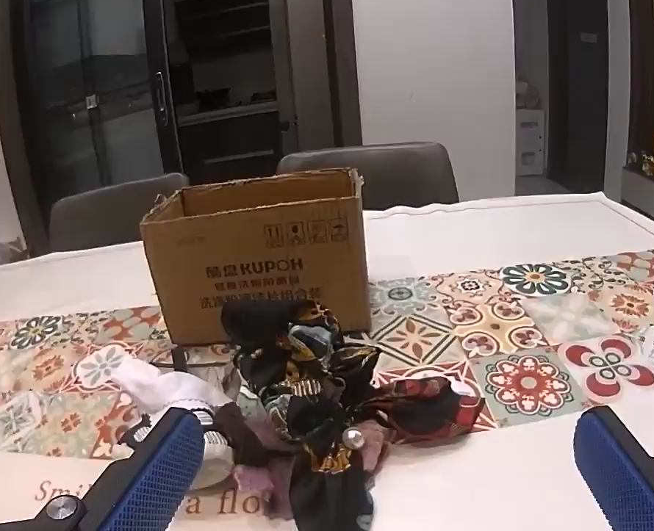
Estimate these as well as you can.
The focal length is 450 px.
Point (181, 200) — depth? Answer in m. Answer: 0.580 meters
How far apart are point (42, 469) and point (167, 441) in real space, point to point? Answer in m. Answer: 0.381 meters
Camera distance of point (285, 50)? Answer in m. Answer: 1.714 meters
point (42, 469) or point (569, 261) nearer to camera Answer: point (42, 469)
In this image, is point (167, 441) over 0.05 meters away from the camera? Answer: yes
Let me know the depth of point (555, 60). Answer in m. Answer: 3.154 meters
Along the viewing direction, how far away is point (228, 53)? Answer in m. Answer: 3.542 meters
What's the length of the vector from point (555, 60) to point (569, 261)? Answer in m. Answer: 3.449 meters
